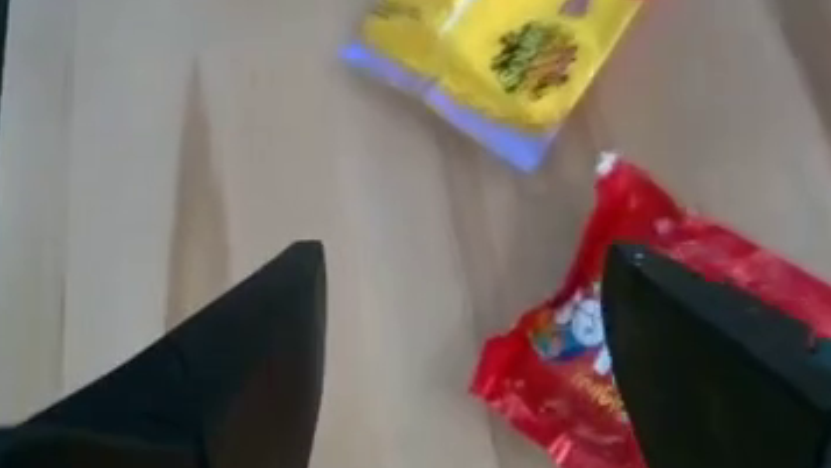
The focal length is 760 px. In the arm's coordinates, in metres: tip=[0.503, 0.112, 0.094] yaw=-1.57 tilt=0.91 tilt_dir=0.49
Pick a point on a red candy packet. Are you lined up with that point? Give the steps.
Red candy packet: at (541, 383)
Where the gripper would land if lowered straight down: (645, 354)
Offset right in the image ≈ -0.023 m
Offset up in the image ≈ -0.007 m
Image right, in the arm's axes = (cos(yaw), sin(yaw)) = (cos(-1.57), sin(-1.57)) = (0.001, -1.000)
Image up, in the arm's axes = (-sin(yaw), cos(yaw)) = (1.000, 0.001)
Move = offset right × image right + offset up × image up = -0.023 × (0.001, -1.000) + (-0.007) × (1.000, 0.001) = (-0.007, 0.023) m
Target = tip + move = (0.503, 0.112) + (-0.007, 0.023) = (0.496, 0.135) m
Length of the move = √((-0.007)² + 0.023²) = 0.024 m
Lined up (within 0.02 m)? 0.024 ≥ 0.02, so no
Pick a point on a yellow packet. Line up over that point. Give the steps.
Yellow packet: at (510, 1)
Where the gripper would land if lowered straight down: (645, 354)
Offset right in the image ≈ -0.023 m
Offset up in the image ≈ 0.100 m
Image right, in the arm's axes = (cos(yaw), sin(yaw)) = (cos(-1.57), sin(-1.57)) = (0.001, -1.000)
Image up, in the arm's axes = (-sin(yaw), cos(yaw)) = (1.000, 0.001)
Move = offset right × image right + offset up × image up = -0.023 × (0.001, -1.000) + 0.100 × (1.000, 0.001) = (0.100, 0.023) m
Target = tip + move = (0.503, 0.112) + (0.100, 0.023) = (0.603, 0.135) m
Length of the move = √(0.100² + 0.023²) = 0.103 m
Lined up before the move (within 0.02 m)? 0.103 ≥ 0.02, so no
